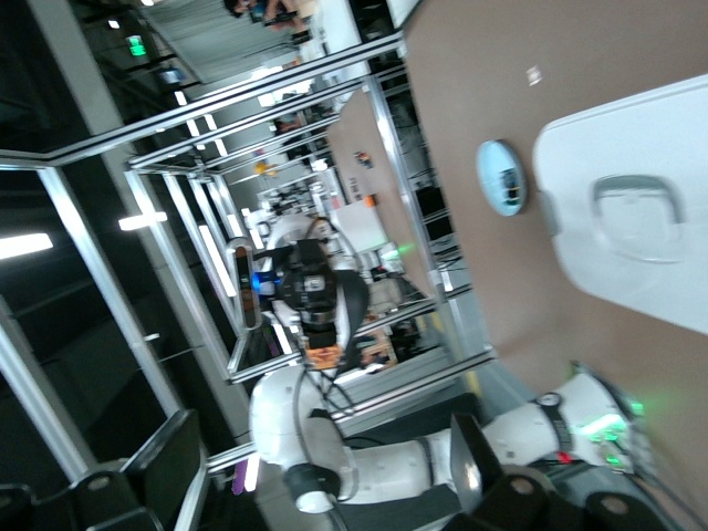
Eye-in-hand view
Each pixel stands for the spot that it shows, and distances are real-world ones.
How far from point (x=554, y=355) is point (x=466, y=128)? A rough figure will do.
25 inches

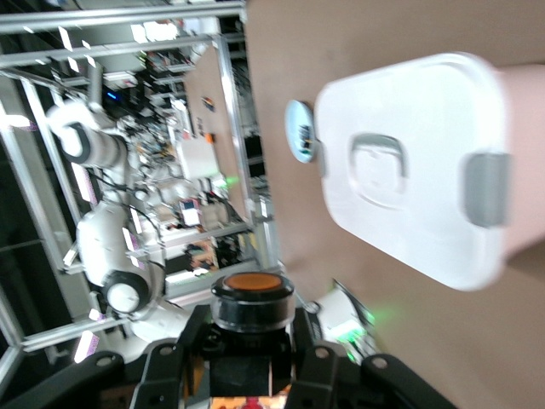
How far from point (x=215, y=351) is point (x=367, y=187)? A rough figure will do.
15 inches

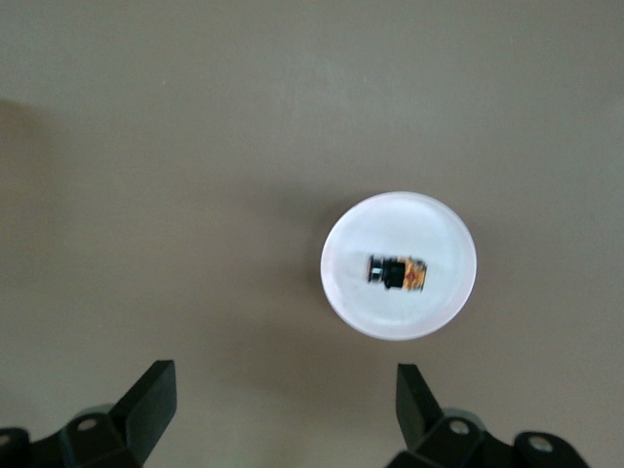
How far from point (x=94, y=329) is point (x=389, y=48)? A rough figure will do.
21 inches

